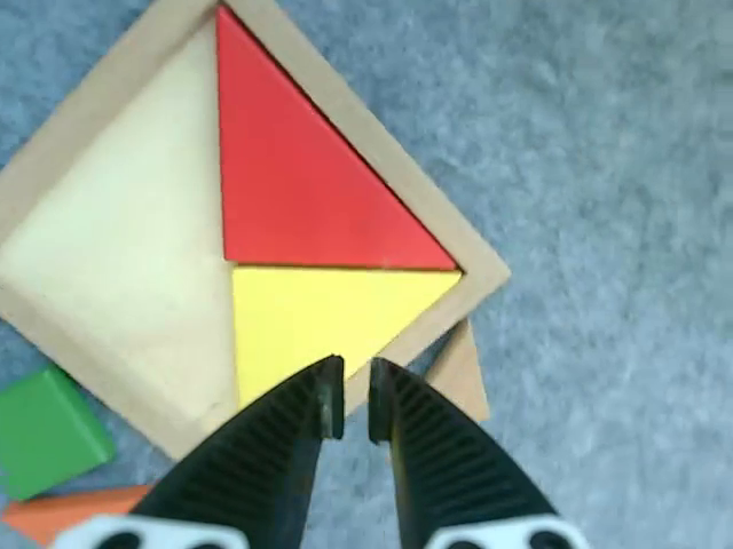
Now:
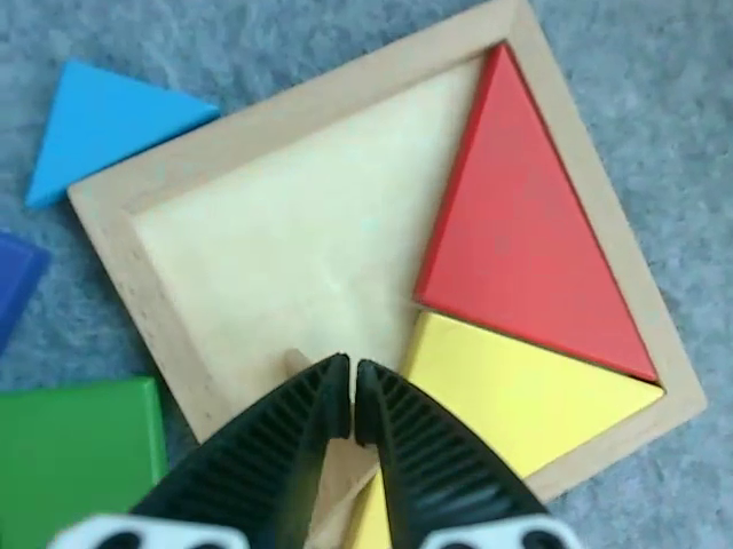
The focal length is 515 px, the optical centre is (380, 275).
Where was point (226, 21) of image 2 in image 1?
out of view
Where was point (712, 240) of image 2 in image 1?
[478, 94]
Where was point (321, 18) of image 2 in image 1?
[34, 31]
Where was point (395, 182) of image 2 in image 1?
[155, 151]
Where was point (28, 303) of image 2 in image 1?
out of view
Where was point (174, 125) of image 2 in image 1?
out of view
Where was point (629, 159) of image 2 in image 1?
[365, 46]
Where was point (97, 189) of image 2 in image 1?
out of view
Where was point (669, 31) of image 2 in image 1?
out of view
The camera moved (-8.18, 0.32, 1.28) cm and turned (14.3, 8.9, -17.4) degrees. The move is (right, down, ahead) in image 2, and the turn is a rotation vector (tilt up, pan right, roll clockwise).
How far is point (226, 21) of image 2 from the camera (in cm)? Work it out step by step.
In image 1: out of view, so can't triangulate
Depth ≈ 12.3 cm
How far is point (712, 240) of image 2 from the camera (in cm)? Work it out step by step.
In image 1: (478, 94)
Lens distortion: small
Corrected for the turn = (478, 94) rotated by (-14.3, -8.9, 17.4) degrees = (422, 253)
Shift in x = 422 − 712 = -290 px
Pixels from centre = 422 − 380 = 42 px
Depth = (focal length × move right − pixels from centre × move ahead) / shift = (515 × (-8.18) − 42 × 1.28) / (-290) = (-4212.7 − 53.76) / (-290) = -4266.46 / (-290) = 14.7 cm
